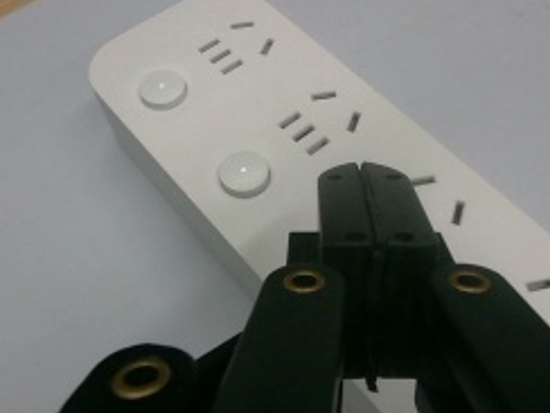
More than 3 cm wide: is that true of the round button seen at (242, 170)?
No
